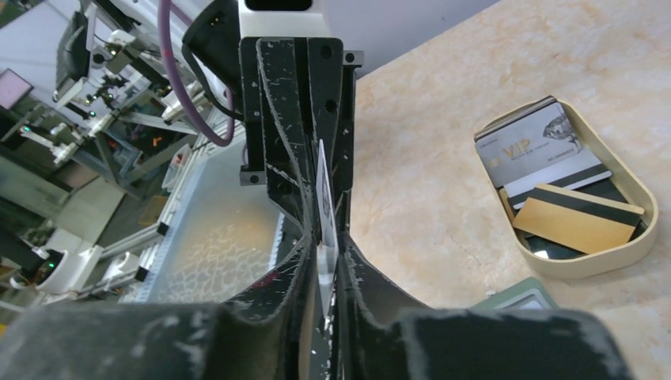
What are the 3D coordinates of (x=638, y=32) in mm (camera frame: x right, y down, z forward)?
(353, -187, 394)

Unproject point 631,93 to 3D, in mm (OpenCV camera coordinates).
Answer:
(311, -104, 357)

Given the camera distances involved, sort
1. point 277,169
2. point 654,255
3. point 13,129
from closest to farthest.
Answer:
1. point 277,169
2. point 654,255
3. point 13,129

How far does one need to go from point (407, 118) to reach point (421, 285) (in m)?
0.288

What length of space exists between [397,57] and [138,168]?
142.61 inches

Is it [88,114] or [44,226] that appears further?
[44,226]

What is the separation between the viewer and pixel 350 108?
0.764ft

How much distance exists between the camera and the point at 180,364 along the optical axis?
0.030 metres

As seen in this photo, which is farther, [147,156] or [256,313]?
[147,156]

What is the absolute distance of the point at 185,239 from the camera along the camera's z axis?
746 millimetres

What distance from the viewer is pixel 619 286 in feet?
0.884

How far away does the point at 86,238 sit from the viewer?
13.023ft

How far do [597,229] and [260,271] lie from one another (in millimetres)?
428

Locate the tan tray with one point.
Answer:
[634, 238]

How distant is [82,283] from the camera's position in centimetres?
87.2

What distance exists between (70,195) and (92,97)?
211.5 centimetres

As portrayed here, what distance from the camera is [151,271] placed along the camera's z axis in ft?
2.462

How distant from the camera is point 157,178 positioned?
3.800m
